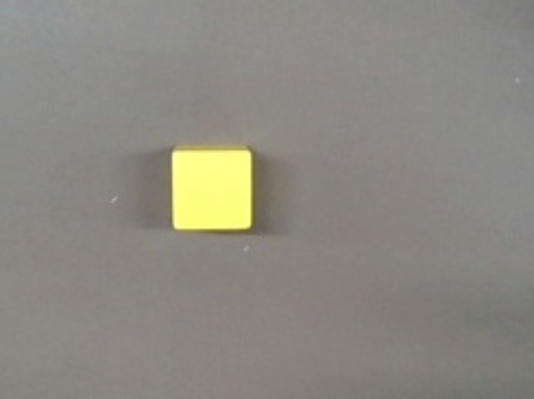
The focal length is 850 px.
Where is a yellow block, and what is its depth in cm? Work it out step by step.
Location: (214, 177)
Edge pixels: (212, 147), (212, 230)
Span in the image = 230 - 147 = 83 px
Actual span ≈ 5.2 cm
Depth = focal length * actual span / span in the image = 850 * 5.2 / 83 = 53.3 cm
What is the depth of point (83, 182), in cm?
58.1
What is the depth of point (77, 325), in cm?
59.4
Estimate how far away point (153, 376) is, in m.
0.598
